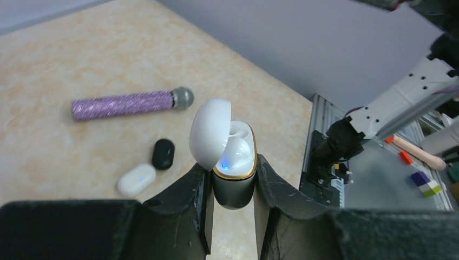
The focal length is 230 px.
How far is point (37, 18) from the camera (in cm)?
53.4
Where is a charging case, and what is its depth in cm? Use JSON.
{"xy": [222, 137], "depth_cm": 10.6}
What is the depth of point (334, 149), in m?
0.583
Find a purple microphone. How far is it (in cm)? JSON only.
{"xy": [123, 105], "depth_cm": 44.6}
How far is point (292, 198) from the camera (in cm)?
8.6
